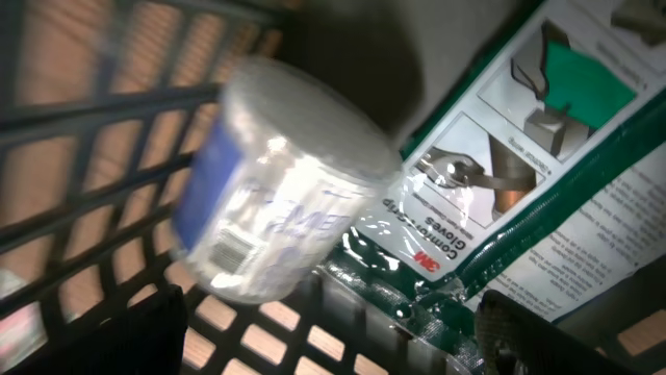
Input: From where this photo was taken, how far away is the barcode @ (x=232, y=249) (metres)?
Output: about 0.133 m
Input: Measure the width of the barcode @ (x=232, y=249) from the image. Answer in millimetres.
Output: about 12 mm
